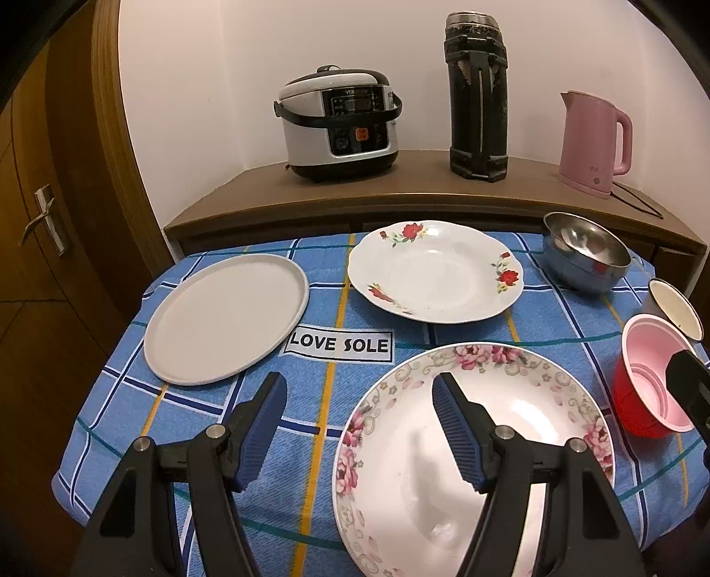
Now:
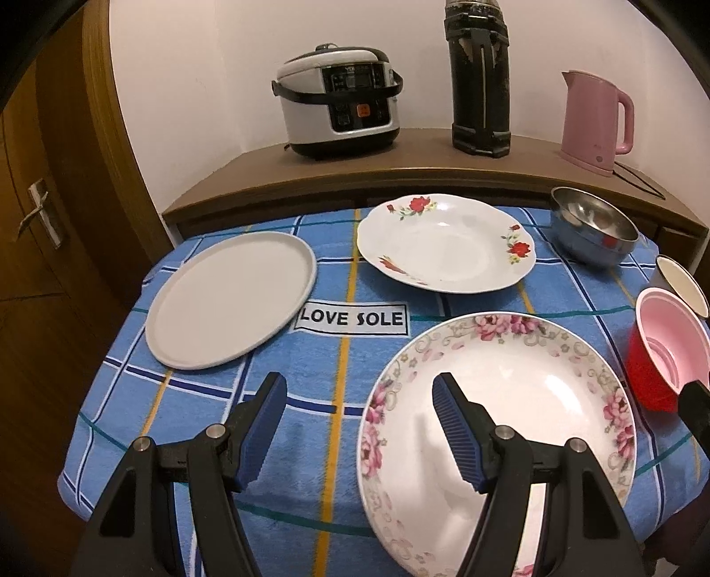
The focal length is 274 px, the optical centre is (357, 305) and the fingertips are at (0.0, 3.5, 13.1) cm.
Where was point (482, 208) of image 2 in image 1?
[473, 235]
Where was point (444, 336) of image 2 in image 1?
[424, 365]
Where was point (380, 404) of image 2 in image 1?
[358, 428]
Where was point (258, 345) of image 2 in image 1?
[250, 365]
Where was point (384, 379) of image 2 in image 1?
[362, 405]
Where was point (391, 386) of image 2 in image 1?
[369, 412]
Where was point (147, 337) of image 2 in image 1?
[146, 350]
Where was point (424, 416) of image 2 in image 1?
[403, 441]
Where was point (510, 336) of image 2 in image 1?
[490, 365]
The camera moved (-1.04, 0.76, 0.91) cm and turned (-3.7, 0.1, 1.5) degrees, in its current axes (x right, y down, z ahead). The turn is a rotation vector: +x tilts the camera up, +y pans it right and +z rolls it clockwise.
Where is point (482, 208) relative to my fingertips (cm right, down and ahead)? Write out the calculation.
In image 1: (473, 235)
Lens distortion: too large to triangulate
Depth ≈ 28.3 cm
Right of the camera ≈ 14.6 cm
Down from the camera ≈ -11.3 cm
Offset = (right, down, depth) - fingertips = (14.6, -11.3, 28.3) - (0.0, 3.5, 13.1) = (14.6, -14.8, 15.2) cm
Would closing now pinch that exact spot? no
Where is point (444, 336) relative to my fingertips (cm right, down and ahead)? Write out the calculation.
In image 1: (424, 365)
Lens distortion: small
With the camera's turn undone = (424, 365) rotated by (3.7, -0.1, -1.5) degrees = (424, 345)
Shift in x = 424 - 444 = -20 px
Pixels from centre = 424 - 357 = 67 px
Depth = (focal length * move right - pixels from centre * move ahead) / shift = (274 * (-1.04) - 67 * 0.91) / (-20) = (-284.96 - 60.97) / (-20) = -345.93 / (-20) = 17.3 cm
Right of the camera ≈ 5.7 cm
Down from the camera ≈ 2.0 cm
Offset = (right, down, depth) - fingertips = (5.7, 2.0, 17.3) - (0.0, 3.5, 13.1) = (5.7, -1.5, 4.2) cm
Would closing now pinch that exact spot? no
